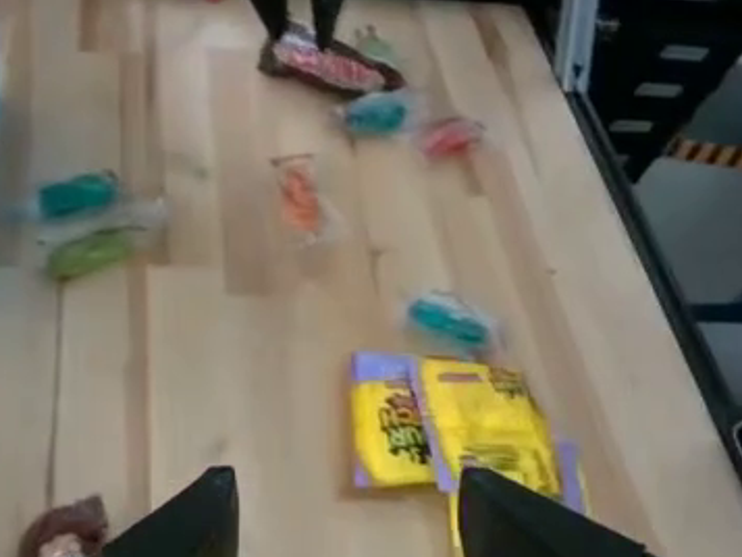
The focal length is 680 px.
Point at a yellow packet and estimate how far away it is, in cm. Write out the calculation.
Pixel: (393, 456)
Endpoints: (352, 420), (420, 417)
Size in the image = sqrt((420 - 352)^2 + (420 - 417)^2) = 68 px
True size ≈ 3.5 cm
Depth = focal length * true size / size in the image = 680 * 3.5 / 68 = 35.0 cm
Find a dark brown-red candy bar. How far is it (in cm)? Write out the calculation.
Pixel: (341, 71)
Endpoints: (264, 43), (403, 86)
Size in the image = sqrt((403 - 264)^2 + (86 - 43)^2) = 145 px
True size ≈ 10.3 cm
Depth = focal length * true size / size in the image = 680 * 10.3 / 145 = 48.3 cm
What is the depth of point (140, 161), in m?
0.414
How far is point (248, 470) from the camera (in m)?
0.326
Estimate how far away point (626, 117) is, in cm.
68.1
